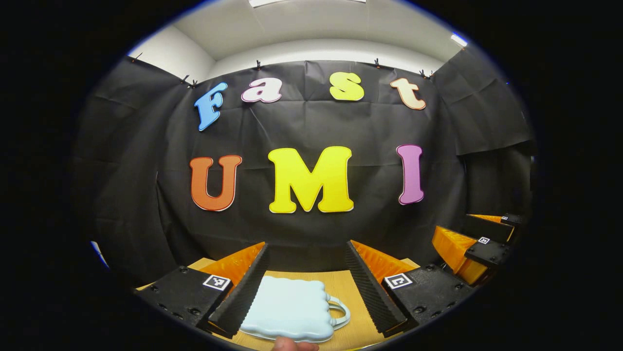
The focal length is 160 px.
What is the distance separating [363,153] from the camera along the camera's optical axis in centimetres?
59.1

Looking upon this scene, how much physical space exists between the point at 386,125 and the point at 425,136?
0.751 ft

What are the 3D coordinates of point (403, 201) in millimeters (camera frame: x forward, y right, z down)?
(587, 406, 120)

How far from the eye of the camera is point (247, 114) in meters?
0.58

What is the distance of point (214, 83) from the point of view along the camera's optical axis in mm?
591

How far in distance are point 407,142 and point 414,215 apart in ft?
1.29

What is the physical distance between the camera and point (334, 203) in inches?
23.18

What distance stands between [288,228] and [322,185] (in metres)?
0.24

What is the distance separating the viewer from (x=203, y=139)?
22.99 inches

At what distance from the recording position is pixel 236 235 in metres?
0.59

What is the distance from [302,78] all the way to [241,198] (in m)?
0.66

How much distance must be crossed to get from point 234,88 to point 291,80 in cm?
29.9

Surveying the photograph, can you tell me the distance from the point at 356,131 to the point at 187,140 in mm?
819

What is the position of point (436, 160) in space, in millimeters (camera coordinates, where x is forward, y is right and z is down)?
(575, 619, -92)

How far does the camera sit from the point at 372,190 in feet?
1.93

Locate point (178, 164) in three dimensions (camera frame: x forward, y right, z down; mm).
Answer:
(565, -669, -74)

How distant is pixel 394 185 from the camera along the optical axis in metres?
0.58

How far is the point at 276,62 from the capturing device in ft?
1.91
